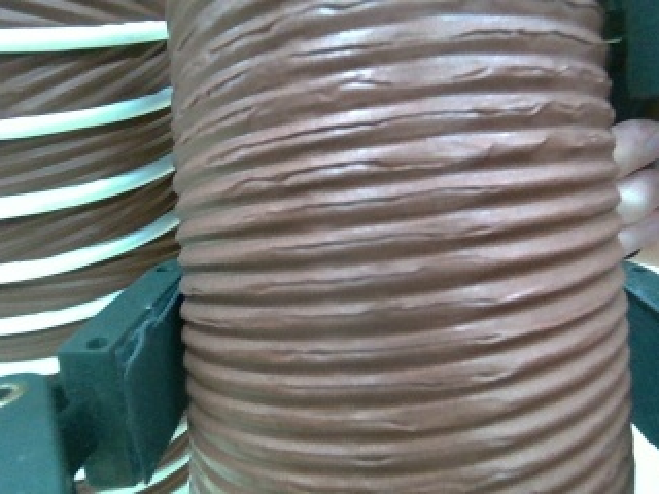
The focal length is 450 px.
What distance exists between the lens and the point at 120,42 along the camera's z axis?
94mm

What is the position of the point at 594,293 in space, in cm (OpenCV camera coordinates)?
(3.7, 0.6, 6.0)

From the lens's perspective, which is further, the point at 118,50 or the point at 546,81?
the point at 118,50

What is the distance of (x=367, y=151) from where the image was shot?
55 mm

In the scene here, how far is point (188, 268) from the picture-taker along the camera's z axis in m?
0.07

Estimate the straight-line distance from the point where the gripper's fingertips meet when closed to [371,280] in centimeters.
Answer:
5.9

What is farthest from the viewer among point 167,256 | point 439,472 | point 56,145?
point 167,256

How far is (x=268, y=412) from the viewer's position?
6.1 centimetres

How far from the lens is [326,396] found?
5.7 cm

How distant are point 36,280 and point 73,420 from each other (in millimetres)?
54

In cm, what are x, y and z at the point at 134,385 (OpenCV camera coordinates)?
(-2.8, 2.0, 6.6)

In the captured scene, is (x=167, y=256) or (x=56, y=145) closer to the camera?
(x=56, y=145)

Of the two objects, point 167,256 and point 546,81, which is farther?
point 167,256

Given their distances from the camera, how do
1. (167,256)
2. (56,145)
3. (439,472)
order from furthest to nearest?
(167,256), (56,145), (439,472)

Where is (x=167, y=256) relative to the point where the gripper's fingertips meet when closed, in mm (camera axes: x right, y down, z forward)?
(-55, -5, 1)

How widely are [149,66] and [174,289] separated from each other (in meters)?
0.06

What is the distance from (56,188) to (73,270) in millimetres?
20

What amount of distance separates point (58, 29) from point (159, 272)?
0.161 feet

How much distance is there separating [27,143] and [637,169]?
0.560ft

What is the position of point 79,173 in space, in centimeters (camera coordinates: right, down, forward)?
(-5.4, -1.6, 9.8)

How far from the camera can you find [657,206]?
5.88 inches

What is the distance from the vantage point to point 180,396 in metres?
0.08

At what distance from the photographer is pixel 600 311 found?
0.06m

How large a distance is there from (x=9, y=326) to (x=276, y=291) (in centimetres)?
8.2

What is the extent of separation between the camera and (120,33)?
0.306ft

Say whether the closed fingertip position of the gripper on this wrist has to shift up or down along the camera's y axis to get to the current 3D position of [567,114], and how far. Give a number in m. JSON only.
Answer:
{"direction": "up", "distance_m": 0.025}

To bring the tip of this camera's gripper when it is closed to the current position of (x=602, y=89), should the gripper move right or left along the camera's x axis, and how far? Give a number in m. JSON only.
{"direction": "right", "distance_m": 0.025}
